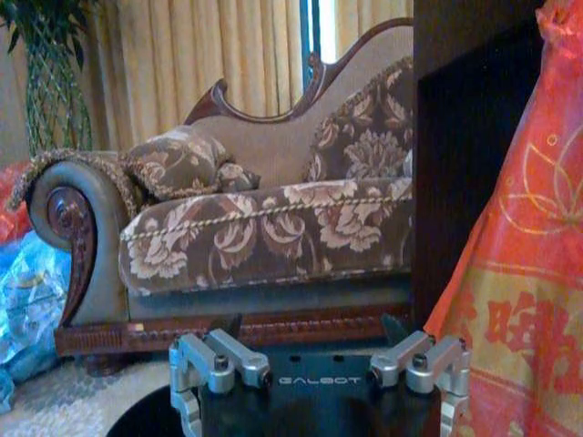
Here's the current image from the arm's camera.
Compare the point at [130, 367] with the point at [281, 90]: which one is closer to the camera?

point at [130, 367]

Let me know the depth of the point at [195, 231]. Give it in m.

0.92

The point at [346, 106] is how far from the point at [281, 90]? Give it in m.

0.95

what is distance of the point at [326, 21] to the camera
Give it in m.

2.24

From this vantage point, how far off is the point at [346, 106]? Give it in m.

1.54

